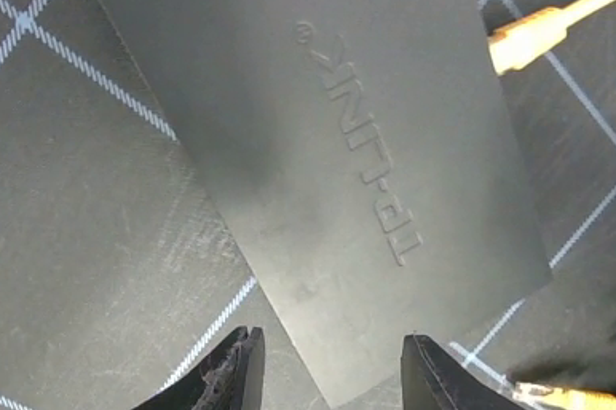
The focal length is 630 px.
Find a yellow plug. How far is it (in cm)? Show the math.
Position in the image: (532, 35)
Edge pixels: (519, 19), (537, 58)
Apparent span = √((537 - 519)² + (58 - 19)²) = 43 px
Actual span ≈ 1.4 cm
Distance from the camera = focal length · actual span / apparent span = 630 · 1.4 / 43 = 20.5 cm
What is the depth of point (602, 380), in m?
0.31
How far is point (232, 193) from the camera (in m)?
0.19
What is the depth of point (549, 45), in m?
0.21
